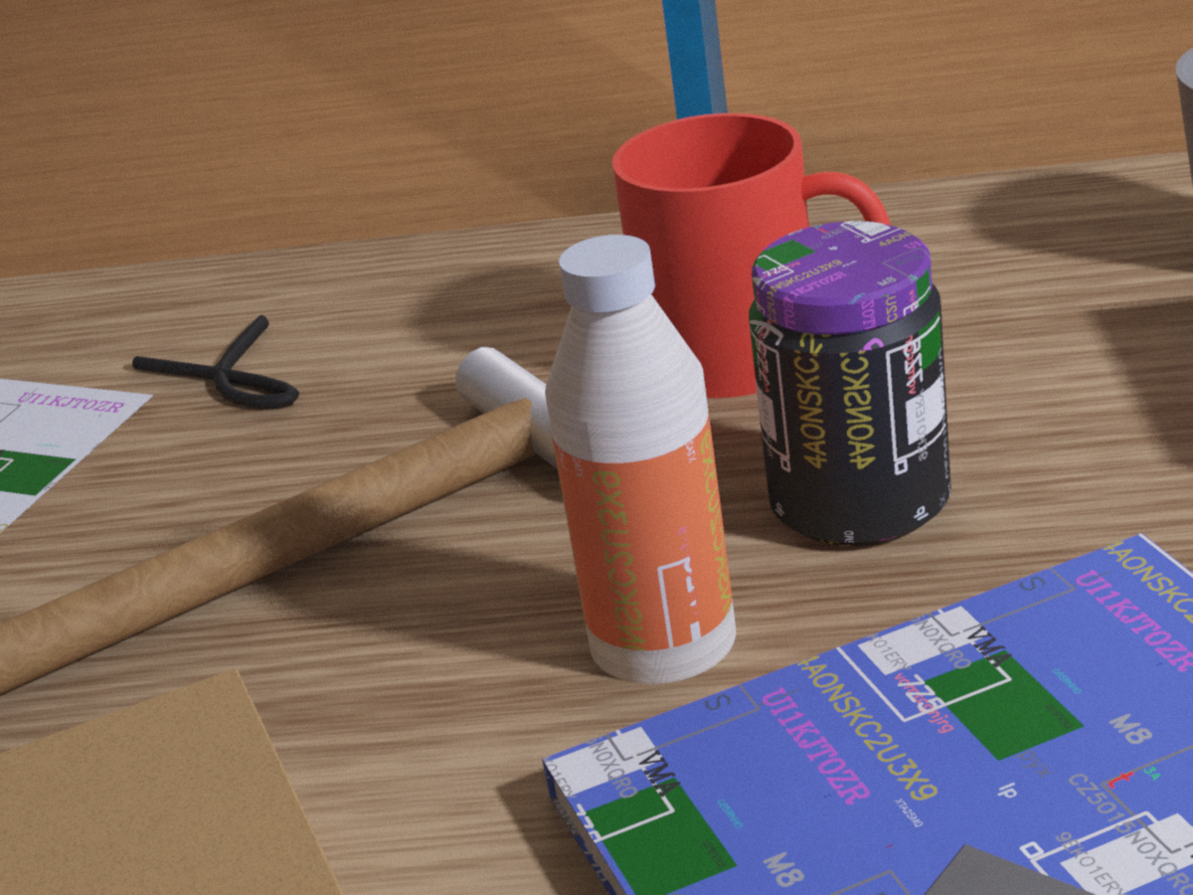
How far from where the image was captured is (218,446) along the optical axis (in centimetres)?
89.7

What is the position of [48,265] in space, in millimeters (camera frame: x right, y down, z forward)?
(-776, -258, 2793)

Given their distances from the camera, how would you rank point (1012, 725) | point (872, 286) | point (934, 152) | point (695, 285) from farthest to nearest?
point (934, 152) → point (695, 285) → point (872, 286) → point (1012, 725)

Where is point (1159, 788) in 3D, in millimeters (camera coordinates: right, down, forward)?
(171, 104, 600)

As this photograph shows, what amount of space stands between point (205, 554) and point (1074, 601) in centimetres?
33.3

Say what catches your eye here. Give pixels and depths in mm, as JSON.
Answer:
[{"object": "bottle", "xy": [637, 472], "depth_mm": 659}, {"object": "mug", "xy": [720, 224], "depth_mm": 827}]

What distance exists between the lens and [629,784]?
0.635 metres

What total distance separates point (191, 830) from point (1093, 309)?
488 millimetres

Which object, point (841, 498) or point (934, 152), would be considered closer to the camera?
point (841, 498)

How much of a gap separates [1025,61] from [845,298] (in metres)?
2.352

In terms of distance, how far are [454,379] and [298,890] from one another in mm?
385

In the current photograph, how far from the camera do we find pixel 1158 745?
2.021 ft

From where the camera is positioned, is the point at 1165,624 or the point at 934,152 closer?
the point at 1165,624

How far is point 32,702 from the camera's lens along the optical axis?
0.749 meters

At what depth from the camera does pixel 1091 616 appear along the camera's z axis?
2.217 feet

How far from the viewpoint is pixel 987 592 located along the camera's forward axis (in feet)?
2.281

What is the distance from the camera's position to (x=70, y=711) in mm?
741

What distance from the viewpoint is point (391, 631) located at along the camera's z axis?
755mm
